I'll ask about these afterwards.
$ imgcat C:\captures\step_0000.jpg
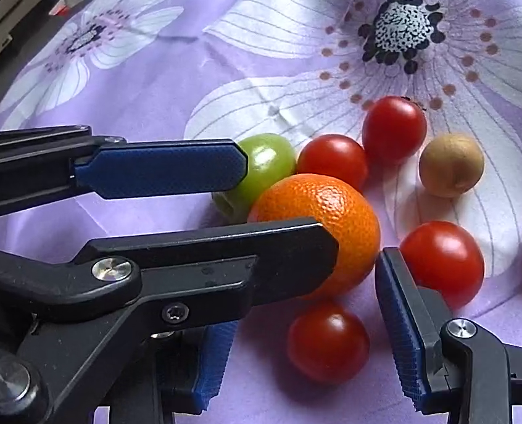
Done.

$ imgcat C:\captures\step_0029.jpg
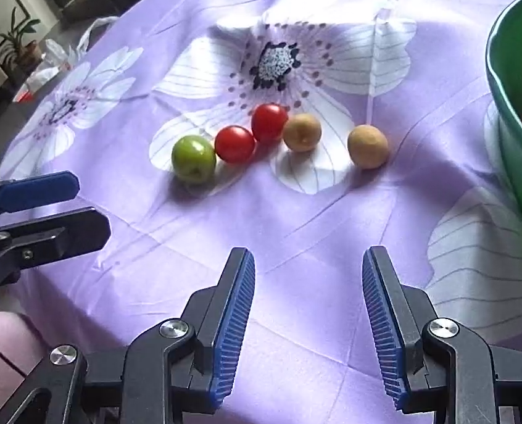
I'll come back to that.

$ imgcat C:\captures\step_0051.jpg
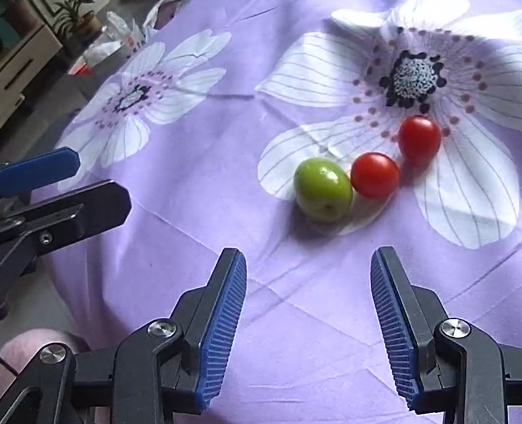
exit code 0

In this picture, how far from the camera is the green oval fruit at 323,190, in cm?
Its depth is about 20.7 centimetres.
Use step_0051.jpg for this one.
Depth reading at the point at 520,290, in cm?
The point at 520,290 sits about 14.8 centimetres away.
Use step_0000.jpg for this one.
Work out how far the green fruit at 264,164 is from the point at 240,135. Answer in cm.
approx 4.3 centimetres
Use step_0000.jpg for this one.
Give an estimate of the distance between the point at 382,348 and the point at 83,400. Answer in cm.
That's roughly 10.3 centimetres.
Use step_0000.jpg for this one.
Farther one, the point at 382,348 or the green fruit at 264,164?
The green fruit at 264,164, it's more distant.
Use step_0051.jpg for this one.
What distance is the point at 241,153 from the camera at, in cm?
The point at 241,153 sits about 25.2 centimetres away.
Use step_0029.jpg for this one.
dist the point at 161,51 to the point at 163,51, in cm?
They're about 0.5 centimetres apart.
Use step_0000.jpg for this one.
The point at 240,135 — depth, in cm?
Somewhere near 18.6 centimetres.
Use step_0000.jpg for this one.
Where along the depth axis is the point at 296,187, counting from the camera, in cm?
Estimated at 11.7 centimetres.
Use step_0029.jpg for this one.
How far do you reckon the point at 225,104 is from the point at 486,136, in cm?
About 21.5 centimetres apart.
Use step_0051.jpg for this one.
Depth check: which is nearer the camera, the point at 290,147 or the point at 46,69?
The point at 290,147 sits closer.
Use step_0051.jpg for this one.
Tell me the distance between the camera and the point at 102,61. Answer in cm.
82.8 centimetres, roughly.
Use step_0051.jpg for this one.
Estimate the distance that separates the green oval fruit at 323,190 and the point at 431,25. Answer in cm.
approx 16.1 centimetres
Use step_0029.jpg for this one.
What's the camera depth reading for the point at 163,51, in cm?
Maybe 41.6 centimetres.
